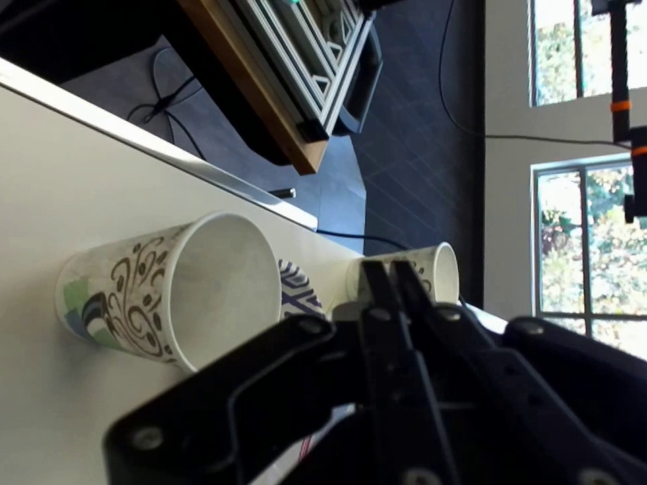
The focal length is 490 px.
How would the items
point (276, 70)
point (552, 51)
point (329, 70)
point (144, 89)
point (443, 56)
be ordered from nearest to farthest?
1. point (276, 70)
2. point (329, 70)
3. point (144, 89)
4. point (443, 56)
5. point (552, 51)

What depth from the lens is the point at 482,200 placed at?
435.3 cm

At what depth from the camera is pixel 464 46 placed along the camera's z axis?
14.374 ft

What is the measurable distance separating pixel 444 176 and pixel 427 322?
387.4cm

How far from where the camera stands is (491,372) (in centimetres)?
9.9

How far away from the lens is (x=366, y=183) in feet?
8.96

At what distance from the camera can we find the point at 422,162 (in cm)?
348.2

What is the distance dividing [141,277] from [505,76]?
15.511 feet

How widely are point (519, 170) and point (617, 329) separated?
142.8 centimetres

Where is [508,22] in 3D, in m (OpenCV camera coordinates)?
(1.625, -1.944, 4.482)

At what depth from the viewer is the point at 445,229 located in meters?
3.79

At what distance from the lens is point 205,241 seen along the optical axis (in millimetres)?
282

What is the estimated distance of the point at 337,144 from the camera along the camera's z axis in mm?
2419

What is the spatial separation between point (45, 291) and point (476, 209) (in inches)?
171.91

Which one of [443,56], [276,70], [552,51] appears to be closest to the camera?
[276,70]

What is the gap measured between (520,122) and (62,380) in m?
4.51

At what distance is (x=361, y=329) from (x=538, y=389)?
42 mm

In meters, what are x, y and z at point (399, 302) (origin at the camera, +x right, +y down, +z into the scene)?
(0.022, 0.017, 0.142)

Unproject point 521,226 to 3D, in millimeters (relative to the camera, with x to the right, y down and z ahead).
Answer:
(1605, -129, 4123)

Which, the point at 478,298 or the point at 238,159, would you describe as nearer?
the point at 238,159

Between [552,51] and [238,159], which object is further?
[552,51]

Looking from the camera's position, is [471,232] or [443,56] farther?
[471,232]

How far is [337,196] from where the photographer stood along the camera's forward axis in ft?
7.83
